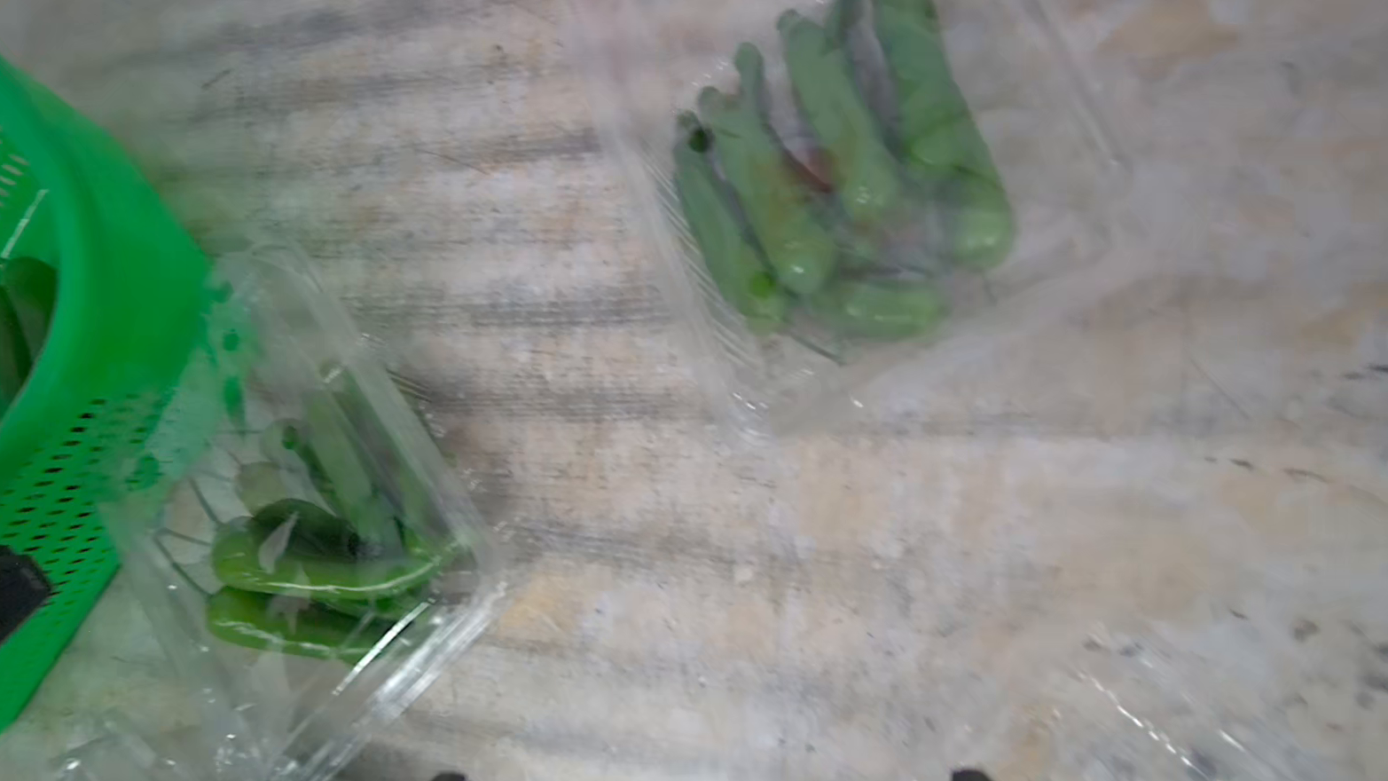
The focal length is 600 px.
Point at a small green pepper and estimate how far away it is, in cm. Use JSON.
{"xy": [788, 230], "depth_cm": 20.3}
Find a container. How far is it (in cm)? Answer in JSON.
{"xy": [664, 23], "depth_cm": 26.6}
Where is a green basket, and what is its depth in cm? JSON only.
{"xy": [2, 178], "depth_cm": 33.9}
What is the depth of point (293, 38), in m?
0.321
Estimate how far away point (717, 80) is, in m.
0.258
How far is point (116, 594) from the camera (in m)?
0.331
